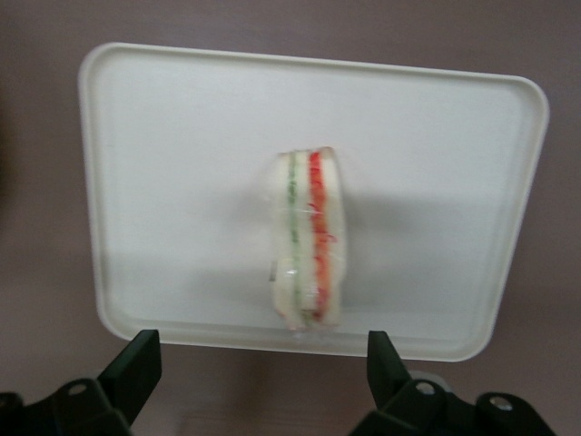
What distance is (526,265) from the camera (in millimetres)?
328

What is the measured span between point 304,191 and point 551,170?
0.217m

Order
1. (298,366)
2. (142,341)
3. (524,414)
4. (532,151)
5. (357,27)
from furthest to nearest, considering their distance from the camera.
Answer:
(298,366)
(532,151)
(357,27)
(142,341)
(524,414)

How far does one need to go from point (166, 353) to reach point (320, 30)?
0.335 meters

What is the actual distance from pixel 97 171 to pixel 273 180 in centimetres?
15.5

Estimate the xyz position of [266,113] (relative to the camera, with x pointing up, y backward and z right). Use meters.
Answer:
(0.092, -0.294, -0.022)

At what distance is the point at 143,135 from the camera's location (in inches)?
11.78

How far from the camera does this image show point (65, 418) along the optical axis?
0.302 ft

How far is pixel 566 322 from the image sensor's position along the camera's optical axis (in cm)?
34.4

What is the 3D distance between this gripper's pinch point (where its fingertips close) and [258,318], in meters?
0.189

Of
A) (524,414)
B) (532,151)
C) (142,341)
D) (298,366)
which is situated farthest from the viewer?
(298,366)

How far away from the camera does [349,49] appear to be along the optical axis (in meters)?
0.280

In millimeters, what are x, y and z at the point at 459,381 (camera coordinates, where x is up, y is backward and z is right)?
(-165, -364, 174)

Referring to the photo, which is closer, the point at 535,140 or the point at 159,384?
the point at 535,140

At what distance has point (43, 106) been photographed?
0.295 m

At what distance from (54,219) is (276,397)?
28.1 cm

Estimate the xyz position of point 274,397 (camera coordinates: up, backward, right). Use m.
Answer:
(-0.186, -0.373, -0.020)

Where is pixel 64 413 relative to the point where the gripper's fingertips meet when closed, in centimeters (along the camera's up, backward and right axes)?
(0.1, 6.9, -4.9)

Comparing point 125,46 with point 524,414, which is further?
point 125,46

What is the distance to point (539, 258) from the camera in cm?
32.6

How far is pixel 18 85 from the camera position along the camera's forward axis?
291mm

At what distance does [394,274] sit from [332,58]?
0.650 feet

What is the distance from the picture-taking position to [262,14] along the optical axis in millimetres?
274

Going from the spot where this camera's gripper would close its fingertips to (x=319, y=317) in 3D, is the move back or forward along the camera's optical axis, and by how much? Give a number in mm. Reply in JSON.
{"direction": "forward", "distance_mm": 135}

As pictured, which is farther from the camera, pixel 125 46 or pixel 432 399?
pixel 125 46

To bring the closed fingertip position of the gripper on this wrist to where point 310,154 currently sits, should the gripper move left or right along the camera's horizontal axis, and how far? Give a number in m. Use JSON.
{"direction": "right", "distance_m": 0.027}

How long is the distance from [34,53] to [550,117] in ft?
1.401
